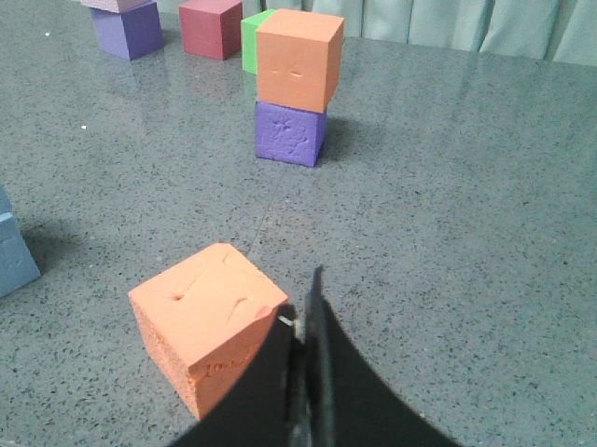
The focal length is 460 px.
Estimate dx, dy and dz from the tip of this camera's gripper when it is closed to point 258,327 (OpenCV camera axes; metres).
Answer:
(-0.022, 0.028, 0.124)

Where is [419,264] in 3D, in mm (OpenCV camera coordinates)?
(94, 40, 350)

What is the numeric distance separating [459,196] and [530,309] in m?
0.125

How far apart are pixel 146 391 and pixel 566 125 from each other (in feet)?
1.657

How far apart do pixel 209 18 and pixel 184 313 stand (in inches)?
17.97

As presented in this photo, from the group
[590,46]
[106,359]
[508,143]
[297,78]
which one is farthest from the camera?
[590,46]

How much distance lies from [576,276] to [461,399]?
0.496 feet

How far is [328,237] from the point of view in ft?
1.210

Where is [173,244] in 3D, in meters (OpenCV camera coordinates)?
(-0.095, 0.025, 0.356)

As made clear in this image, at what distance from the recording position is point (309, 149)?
1.400ft

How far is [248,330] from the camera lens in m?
0.234

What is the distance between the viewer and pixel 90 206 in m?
0.386

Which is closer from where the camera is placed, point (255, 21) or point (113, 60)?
point (255, 21)

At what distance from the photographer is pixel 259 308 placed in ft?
0.789

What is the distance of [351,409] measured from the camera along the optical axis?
0.230 feet

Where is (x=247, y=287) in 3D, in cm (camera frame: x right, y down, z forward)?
(-2.6, 4.1, 25.1)

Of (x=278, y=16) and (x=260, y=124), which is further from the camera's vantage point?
(x=260, y=124)

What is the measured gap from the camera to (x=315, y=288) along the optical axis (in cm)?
11.8

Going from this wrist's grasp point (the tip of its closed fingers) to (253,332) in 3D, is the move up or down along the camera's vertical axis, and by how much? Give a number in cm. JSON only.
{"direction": "down", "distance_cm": 3.1}

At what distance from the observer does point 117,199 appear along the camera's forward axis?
393 millimetres

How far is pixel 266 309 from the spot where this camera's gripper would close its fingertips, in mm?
127

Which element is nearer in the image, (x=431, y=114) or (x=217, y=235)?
(x=217, y=235)

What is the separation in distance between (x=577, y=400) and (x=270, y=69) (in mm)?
318

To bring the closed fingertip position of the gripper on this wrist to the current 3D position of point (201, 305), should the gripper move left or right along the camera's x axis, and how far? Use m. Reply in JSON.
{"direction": "left", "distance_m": 0.052}

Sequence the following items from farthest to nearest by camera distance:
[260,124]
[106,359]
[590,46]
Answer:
[590,46] > [260,124] > [106,359]

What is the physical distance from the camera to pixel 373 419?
2.64 inches

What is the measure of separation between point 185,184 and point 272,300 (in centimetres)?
20.1
